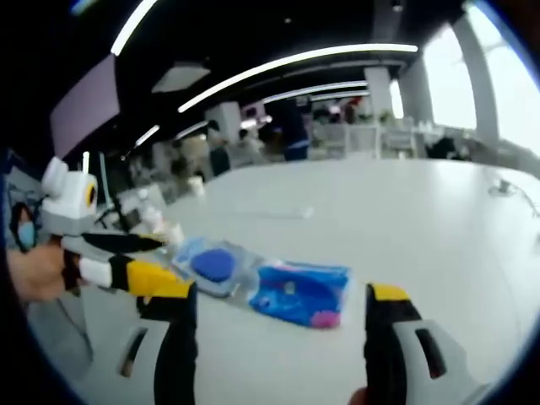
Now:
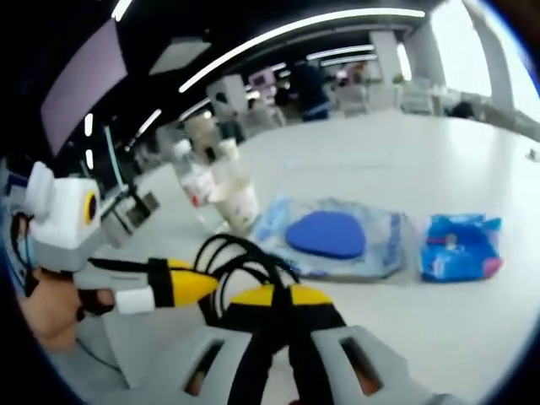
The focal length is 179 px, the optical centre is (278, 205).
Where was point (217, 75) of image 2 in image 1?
[214, 101]
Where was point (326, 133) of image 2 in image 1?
[276, 179]
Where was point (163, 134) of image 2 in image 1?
[158, 150]
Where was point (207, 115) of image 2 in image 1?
[203, 137]
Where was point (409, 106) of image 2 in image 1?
[392, 144]
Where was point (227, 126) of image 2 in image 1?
[215, 154]
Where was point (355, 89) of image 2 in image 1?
[339, 127]
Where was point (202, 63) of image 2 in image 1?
[201, 88]
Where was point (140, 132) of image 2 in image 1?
[137, 144]
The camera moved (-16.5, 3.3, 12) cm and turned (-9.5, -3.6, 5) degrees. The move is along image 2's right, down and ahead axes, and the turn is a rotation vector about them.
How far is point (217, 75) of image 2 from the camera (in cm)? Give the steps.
In image 1: (214, 101)
Lens distortion: too large to triangulate
Depth by eye ≈ 375.0 cm
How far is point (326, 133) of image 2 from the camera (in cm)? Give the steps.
In image 1: (276, 179)
Lens distortion: too large to triangulate
Depth by eye ≈ 65.0 cm
